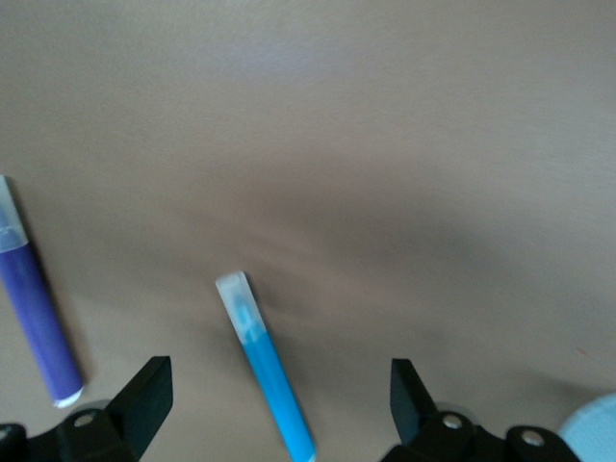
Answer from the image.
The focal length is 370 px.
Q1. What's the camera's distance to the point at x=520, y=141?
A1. about 16.7 centimetres

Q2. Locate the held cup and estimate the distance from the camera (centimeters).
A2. not found

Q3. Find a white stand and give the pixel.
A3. can't see any white stand

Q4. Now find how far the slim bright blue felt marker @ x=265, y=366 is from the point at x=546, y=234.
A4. about 16.0 centimetres

